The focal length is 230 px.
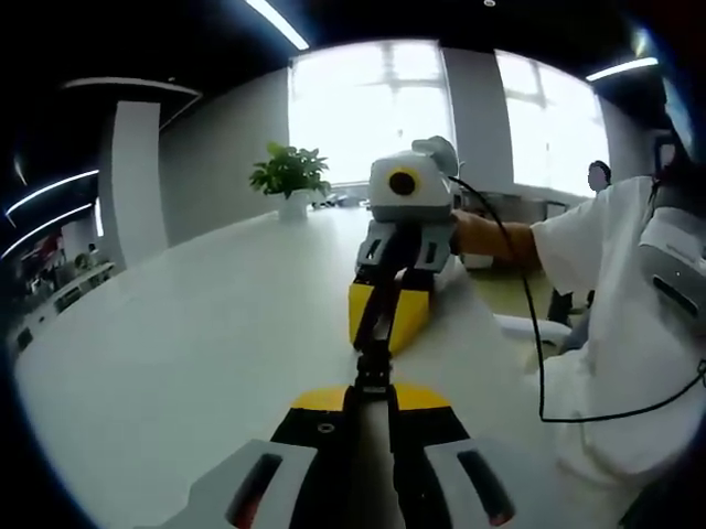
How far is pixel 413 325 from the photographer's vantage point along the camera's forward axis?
161 millimetres

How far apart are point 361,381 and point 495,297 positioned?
1850 millimetres

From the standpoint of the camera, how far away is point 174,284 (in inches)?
13.67

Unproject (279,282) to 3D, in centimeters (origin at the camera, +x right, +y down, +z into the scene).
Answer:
(-11.5, 0.7, 31.0)

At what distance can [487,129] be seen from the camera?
1728 millimetres

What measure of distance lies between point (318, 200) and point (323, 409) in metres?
1.403

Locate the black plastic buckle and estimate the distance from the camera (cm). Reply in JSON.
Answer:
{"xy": [372, 364], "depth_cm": 14.5}

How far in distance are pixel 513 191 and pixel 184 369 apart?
262.8cm

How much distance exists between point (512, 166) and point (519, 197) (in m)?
0.327

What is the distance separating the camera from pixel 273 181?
0.888m

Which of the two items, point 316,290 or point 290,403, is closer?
point 290,403

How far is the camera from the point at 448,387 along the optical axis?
12.6 centimetres

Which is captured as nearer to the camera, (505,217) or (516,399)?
(516,399)

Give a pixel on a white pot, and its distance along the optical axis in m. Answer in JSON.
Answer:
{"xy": [292, 205], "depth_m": 0.932}

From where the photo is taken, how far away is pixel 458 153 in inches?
74.70

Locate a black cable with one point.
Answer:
(538,331)

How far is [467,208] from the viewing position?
1876 mm

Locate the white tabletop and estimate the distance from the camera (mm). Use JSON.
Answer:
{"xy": [210, 331], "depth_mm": 202}

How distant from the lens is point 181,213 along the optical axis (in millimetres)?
2511

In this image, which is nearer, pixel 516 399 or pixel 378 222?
pixel 516 399

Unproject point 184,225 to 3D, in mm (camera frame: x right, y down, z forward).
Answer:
(-2557, -747, 2580)
